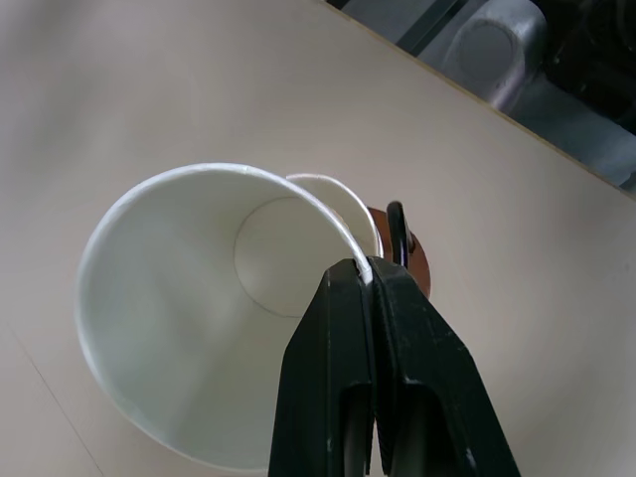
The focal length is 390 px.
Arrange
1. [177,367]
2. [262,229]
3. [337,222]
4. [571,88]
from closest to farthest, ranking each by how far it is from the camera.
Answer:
[337,222], [177,367], [262,229], [571,88]

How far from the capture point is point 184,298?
136mm

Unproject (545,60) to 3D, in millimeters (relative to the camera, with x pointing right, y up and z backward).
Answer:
(214, 172, -366)

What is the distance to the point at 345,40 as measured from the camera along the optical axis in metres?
0.312

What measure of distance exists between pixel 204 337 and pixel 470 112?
0.783ft

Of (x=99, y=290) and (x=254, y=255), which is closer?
(x=99, y=290)

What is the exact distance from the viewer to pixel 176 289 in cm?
13.3

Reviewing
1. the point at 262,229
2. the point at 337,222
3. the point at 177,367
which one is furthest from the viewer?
the point at 262,229

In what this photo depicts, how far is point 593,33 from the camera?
0.327 metres

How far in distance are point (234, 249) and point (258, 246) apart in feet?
0.035

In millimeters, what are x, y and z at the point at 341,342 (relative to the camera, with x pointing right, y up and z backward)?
(4, -17, -64)

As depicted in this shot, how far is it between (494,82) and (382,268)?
38.4 centimetres

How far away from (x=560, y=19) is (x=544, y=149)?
0.564 feet

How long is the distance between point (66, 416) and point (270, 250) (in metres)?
0.291

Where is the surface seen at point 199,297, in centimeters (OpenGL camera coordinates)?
(-4.4, -2.1, -14.4)

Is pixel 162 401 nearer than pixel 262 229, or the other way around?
pixel 162 401

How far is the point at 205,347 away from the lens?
13.5 centimetres

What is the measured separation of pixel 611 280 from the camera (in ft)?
0.785

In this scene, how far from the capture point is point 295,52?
12.63 inches

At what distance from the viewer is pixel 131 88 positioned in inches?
14.11

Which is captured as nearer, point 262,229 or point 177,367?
point 177,367

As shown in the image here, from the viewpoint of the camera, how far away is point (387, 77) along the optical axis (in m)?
0.298
